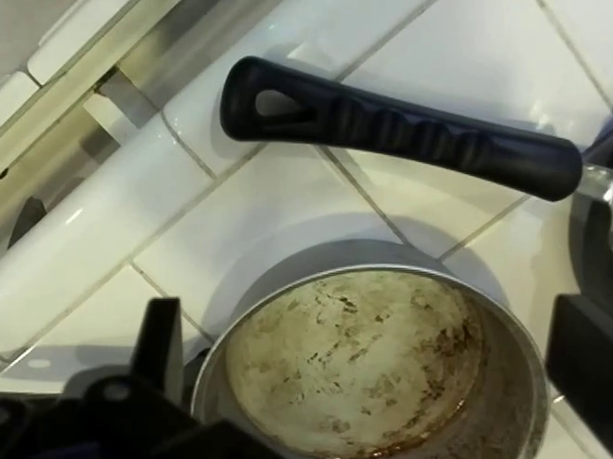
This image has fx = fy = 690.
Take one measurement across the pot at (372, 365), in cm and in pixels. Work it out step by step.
Physical size ~ 14.8 cm
Opposite edges: (203, 363), (536, 348)
Size in pixels = sqrt((536 - 203)**2 + (363 - 348)**2) = 333 px
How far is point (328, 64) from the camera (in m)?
0.308
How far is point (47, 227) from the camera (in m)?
0.347
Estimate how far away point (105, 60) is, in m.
0.413
